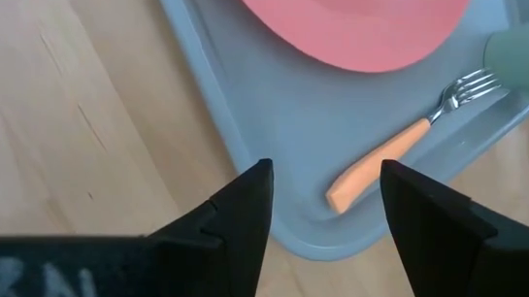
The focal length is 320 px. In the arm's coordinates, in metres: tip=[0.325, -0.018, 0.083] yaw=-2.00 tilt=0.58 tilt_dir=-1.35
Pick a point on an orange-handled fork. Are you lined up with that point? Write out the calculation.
Orange-handled fork: at (402, 152)
Where the gripper would land: (242, 157)
Gap right in the picture ≈ 0.127 m
Gap up in the picture ≈ -0.003 m
Picture right, in the arm's axes = (cos(yaw), sin(yaw)) = (cos(-2.00), sin(-2.00)) = (-0.416, -0.909)
Picture up, in the arm's axes = (-sin(yaw), cos(yaw)) = (0.909, -0.416)
Move = gap right × picture right + gap up × picture up = 0.127 × (-0.416, -0.909) + (-0.003) × (0.909, -0.416) = (-0.056, -0.114) m
New position = tip + move = (0.325, -0.018) + (-0.056, -0.114) = (0.269, -0.132) m
Length of the move = √((-0.056)² + (-0.114)²) = 0.127 m
Lined up (within 0.02 m)? 0.127 ≥ 0.02, so no
